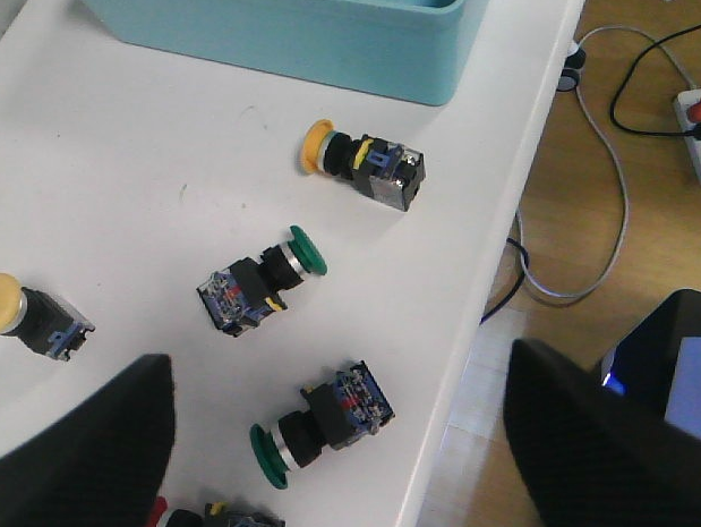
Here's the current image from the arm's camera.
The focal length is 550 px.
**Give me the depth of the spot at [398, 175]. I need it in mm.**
The depth is 342 mm.

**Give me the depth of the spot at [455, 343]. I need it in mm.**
The depth is 340 mm.

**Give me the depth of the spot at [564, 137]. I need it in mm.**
The depth is 1207 mm.

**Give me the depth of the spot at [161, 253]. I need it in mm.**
The depth is 399 mm.

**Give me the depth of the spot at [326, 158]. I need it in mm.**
The depth is 364 mm.

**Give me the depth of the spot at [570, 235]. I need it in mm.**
The depth is 1125 mm.

